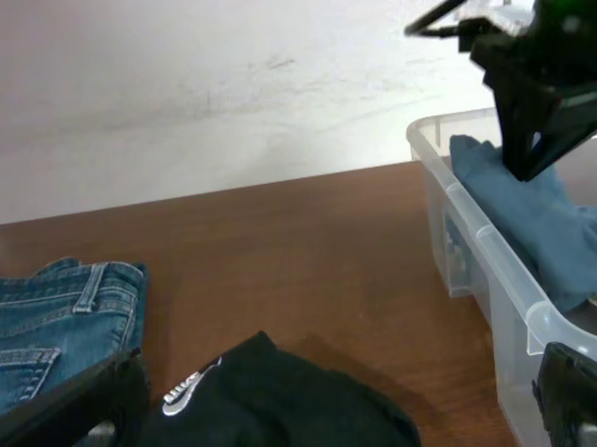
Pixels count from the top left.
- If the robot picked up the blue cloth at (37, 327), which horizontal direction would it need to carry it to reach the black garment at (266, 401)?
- Right
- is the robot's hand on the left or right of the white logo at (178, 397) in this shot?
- Right
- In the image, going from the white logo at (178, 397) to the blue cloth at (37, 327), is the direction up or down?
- Up
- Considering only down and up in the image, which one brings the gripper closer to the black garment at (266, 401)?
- Down
